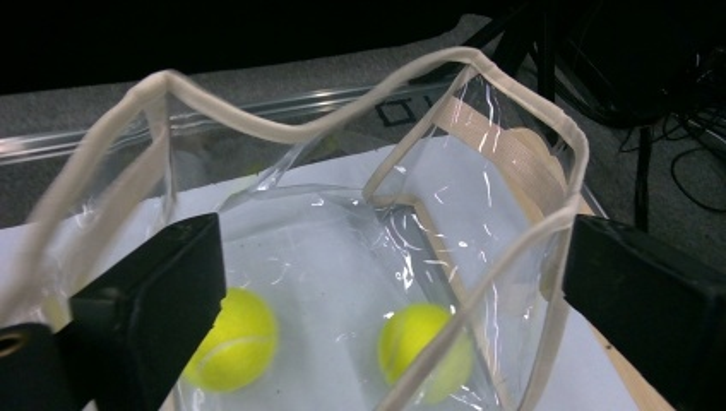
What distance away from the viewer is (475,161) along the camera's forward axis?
40.5cm

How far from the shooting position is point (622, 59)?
125.9 cm

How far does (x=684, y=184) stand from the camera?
50.70 inches

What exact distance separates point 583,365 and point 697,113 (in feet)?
5.50

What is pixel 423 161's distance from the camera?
1.294ft

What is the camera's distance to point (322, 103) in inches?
50.88

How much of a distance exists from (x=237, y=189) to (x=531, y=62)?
1.50 meters

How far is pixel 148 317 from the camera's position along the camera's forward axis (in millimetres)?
61

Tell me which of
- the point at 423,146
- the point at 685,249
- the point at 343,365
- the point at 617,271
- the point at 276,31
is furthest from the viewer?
the point at 685,249

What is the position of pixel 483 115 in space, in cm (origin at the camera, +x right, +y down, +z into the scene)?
(8.9, -6.6, 27.4)

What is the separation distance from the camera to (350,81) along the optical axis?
4.468 ft

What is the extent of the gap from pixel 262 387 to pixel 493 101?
0.27 metres

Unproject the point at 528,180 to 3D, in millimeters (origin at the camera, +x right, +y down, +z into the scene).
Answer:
(119, -17, 266)

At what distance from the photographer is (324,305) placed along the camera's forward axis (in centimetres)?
31.5

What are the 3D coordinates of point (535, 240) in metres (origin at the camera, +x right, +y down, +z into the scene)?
(0.070, 0.014, 0.151)

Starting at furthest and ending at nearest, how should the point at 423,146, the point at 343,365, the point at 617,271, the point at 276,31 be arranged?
the point at 276,31, the point at 423,146, the point at 343,365, the point at 617,271

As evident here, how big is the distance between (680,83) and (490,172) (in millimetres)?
1436

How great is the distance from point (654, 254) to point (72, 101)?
4.982 feet

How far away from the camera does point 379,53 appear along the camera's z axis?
144.8cm

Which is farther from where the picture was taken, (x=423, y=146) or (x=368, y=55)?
(x=368, y=55)

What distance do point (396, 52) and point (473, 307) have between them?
58.26 inches

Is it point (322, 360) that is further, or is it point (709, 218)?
point (709, 218)

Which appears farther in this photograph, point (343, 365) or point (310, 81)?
point (310, 81)
